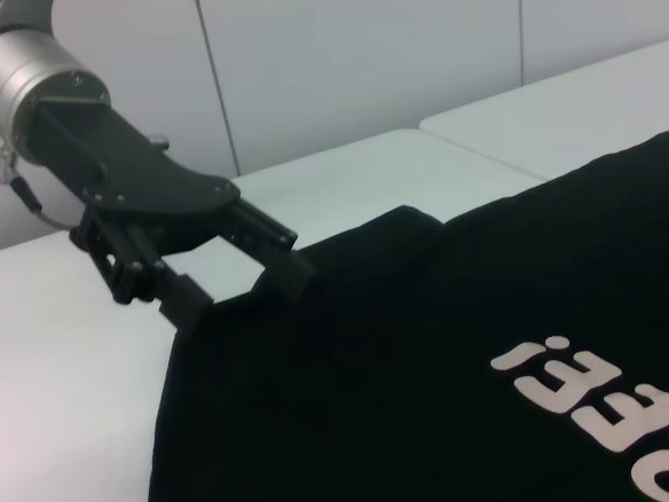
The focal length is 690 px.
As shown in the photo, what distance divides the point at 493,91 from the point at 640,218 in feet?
1.388

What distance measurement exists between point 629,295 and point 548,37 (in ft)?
1.833

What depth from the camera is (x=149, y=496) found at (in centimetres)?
35.4

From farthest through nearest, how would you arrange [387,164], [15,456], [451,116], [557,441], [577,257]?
[451,116] → [387,164] → [577,257] → [15,456] → [557,441]

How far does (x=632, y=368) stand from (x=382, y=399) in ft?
0.452

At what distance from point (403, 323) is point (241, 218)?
0.470 feet

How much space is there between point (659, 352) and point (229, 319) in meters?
0.273

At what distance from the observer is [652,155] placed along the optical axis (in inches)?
24.43

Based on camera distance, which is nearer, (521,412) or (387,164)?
(521,412)

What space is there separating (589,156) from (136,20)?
46.7cm

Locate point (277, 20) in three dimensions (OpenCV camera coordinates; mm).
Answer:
(-62, -254, 766)

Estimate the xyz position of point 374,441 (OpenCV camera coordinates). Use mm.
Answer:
(21, 100, 365)

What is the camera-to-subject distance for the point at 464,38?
85.9 cm

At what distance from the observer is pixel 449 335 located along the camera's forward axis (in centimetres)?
43.4

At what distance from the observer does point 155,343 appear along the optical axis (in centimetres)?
48.8

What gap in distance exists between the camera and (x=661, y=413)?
349mm

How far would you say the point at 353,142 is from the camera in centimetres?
85.7

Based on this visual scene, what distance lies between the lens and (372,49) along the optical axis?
0.821 m

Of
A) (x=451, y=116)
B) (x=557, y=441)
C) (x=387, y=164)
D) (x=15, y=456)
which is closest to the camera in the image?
(x=557, y=441)

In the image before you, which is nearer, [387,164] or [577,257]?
[577,257]

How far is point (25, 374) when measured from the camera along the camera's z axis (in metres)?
0.478

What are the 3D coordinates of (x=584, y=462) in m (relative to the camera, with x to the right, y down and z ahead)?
(0.118, 0.100, 0.330)

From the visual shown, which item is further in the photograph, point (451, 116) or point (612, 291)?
point (451, 116)
